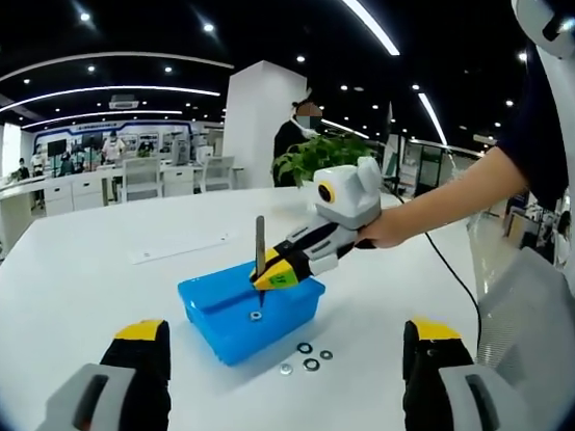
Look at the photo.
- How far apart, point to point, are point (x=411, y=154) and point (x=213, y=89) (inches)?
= 203.8
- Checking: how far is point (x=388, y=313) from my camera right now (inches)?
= 12.0
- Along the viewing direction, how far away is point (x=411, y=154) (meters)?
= 4.950
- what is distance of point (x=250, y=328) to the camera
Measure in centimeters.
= 19.9
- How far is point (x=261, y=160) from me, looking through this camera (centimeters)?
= 324.8
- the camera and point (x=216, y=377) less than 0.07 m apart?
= no
